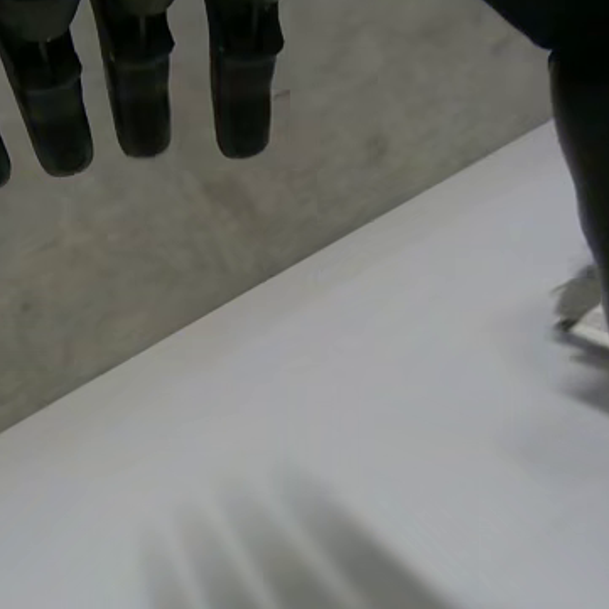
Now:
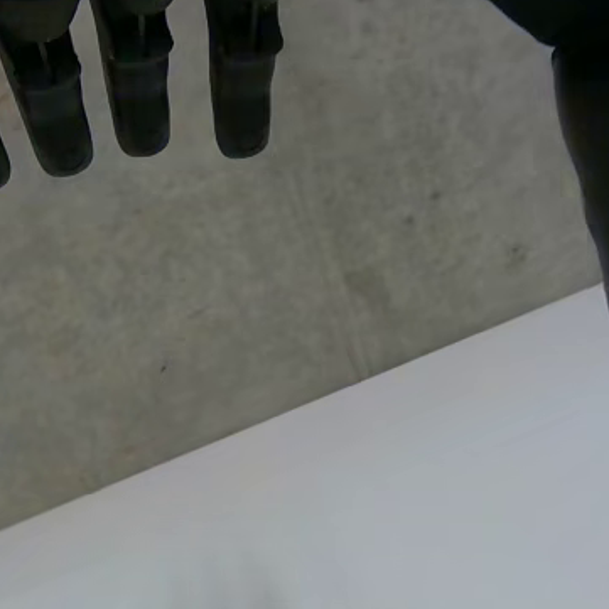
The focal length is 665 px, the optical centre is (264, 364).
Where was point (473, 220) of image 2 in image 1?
[326, 116]
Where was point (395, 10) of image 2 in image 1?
out of view
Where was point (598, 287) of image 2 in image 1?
[466, 172]
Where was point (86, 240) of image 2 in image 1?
out of view
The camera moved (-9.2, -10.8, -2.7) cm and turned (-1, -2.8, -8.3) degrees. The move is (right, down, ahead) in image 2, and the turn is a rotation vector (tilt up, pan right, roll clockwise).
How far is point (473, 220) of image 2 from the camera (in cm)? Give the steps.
Match in image 1: (326, 116)
Lens distortion: small
With the camera's turn undone = (326, 116) rotated by (1, 2.8, 8.3) degrees = (396, 115)
Parallax in y = 115 - 220 = -105 px
Pixels from centre = 115 - 364 = -249 px
Depth = (focal length × move down - pixels from centre × move ahead) / parallax = (665 × (-10.8) - (-249) × (-2.7)) / (-105) = (-7182 - 672.3) / (-105) = -7854.3 / (-105) = 74.8 cm
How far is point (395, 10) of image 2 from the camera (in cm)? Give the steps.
Match in image 1: out of view, so can't triangulate
Estimated depth ≈ 66.7 cm
